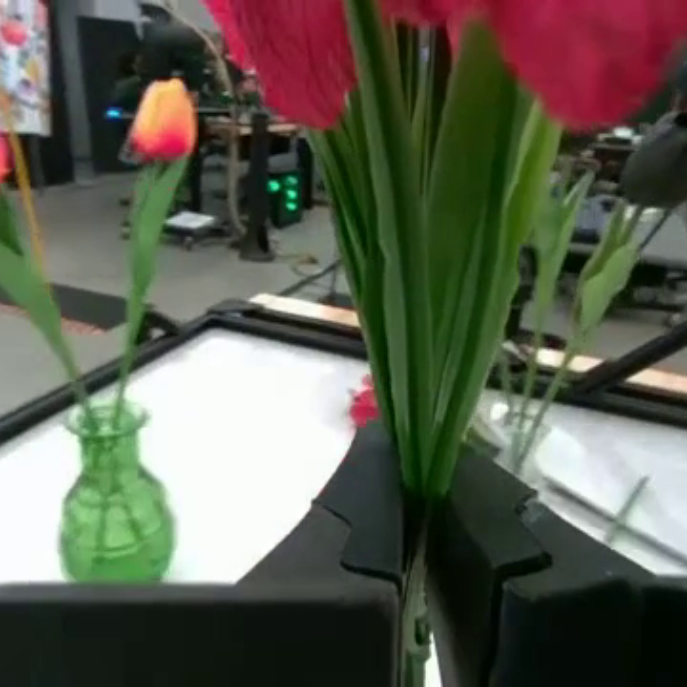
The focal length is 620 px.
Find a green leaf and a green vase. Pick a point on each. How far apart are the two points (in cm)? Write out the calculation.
Green leaf: pixel (2, 222), depth ≈ 28.9 cm
Green vase: pixel (117, 521), depth ≈ 38.6 cm
Gap in the image plane ≈ 16.9 cm
Depth gap = 38.6 - 28.9 = 9.7 cm
Distance = √(gap in the image plane² + depth gap²) = √(16.9² + 9.7²) = 19.5 cm
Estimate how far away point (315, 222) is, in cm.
523.3
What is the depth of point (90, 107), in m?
5.767
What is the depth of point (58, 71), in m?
5.588
